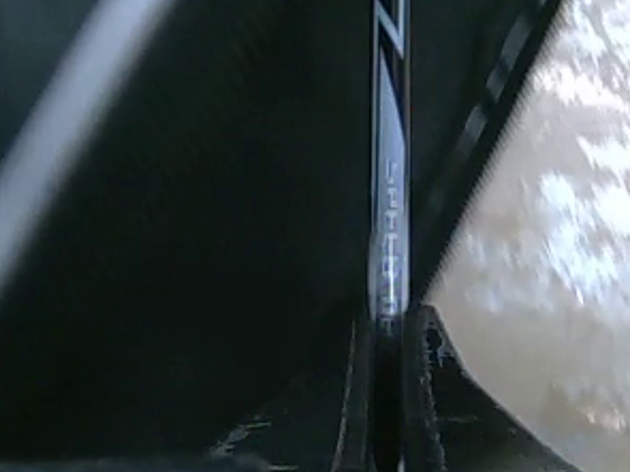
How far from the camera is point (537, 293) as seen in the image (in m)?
0.212

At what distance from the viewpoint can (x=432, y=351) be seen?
0.117 m

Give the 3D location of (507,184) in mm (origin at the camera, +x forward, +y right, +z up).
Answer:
(211, 49, 13)

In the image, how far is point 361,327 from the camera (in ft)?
0.424

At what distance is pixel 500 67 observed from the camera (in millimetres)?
207

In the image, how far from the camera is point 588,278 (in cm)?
21.1

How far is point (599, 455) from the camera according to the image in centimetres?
21.5

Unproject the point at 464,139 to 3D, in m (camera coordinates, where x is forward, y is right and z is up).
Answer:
(0.209, 0.038, 0.024)

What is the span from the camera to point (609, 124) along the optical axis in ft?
0.677

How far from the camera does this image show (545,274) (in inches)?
8.33

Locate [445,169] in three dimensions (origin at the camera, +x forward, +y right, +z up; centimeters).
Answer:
(21.0, 3.3, 1.7)

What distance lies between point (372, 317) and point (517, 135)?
0.309 feet

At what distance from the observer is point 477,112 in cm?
20.9

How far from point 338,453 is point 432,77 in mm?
140
